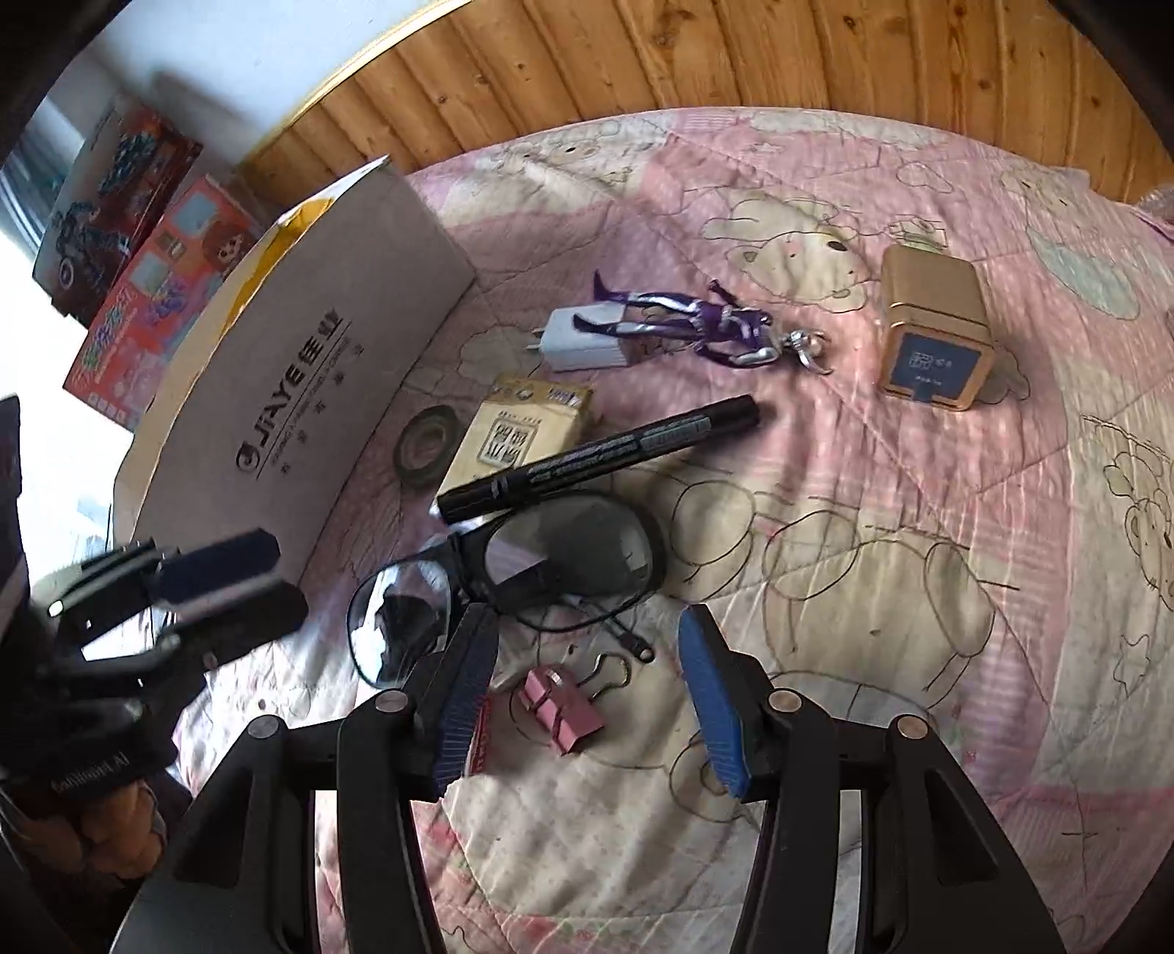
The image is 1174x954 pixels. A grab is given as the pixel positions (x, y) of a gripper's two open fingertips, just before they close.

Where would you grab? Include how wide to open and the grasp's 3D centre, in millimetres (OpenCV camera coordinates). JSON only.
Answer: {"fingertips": [[651, 377], [712, 296]], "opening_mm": 58, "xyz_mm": [46, -78, 203]}

